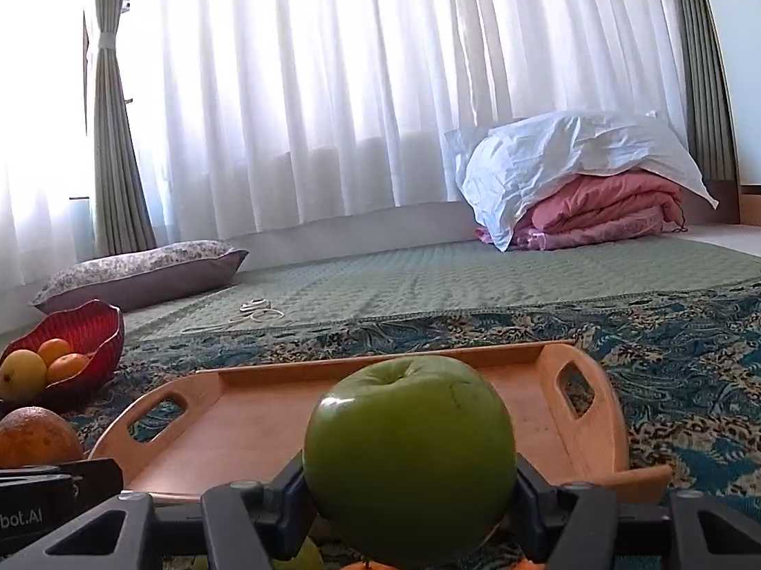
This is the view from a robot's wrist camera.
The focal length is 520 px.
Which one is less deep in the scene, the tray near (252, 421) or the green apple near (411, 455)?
the green apple
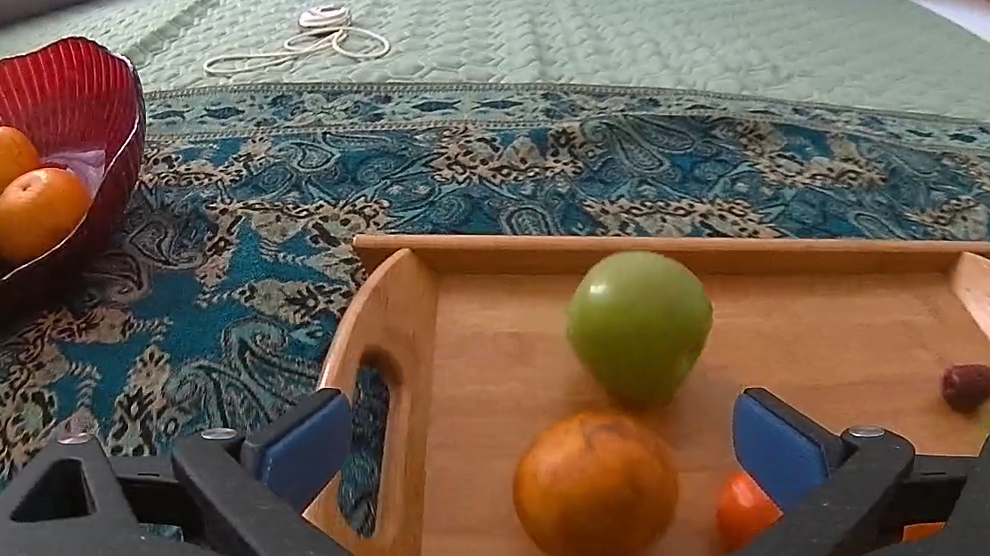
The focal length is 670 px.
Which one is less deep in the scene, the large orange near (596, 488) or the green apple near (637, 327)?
the large orange
